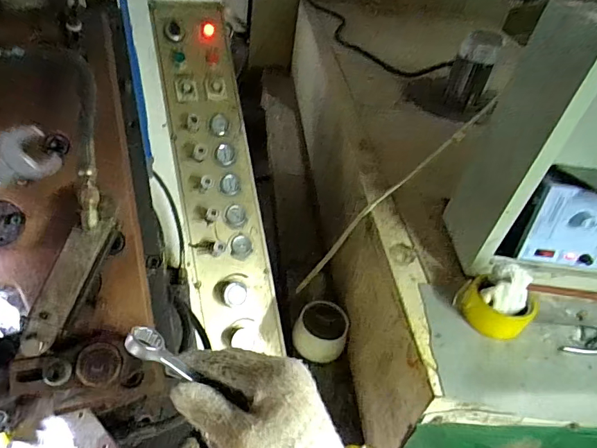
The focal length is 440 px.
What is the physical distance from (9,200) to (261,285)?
0.617 metres

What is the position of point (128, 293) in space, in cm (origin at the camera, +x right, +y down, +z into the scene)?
(-17.7, 7.2, 44.2)

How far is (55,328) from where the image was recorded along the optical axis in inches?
15.00

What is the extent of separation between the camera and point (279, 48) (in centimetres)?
217.3

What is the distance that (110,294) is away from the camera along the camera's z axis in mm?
433

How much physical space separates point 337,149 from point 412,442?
736 mm

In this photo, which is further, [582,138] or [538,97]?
[582,138]

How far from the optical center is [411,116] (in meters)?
1.259

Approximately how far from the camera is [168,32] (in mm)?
971

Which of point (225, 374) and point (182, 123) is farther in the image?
point (182, 123)

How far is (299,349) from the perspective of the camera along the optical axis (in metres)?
0.981

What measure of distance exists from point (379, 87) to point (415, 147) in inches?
14.70

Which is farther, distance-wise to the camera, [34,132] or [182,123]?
[182,123]

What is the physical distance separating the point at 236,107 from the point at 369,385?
668mm

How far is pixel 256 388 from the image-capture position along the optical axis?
0.299 meters

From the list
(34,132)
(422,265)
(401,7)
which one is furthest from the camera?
(401,7)

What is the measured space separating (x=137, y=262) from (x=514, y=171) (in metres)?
0.540

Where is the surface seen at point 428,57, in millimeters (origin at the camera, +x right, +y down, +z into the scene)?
(669, -861, 2295)

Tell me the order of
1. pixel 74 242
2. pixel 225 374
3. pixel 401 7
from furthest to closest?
pixel 401 7 → pixel 74 242 → pixel 225 374

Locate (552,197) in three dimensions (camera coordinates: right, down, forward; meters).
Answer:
(0.400, -0.041, 0.716)

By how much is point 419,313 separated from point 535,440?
26.0cm

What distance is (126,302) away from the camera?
43.9cm

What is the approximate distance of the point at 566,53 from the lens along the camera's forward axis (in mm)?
586
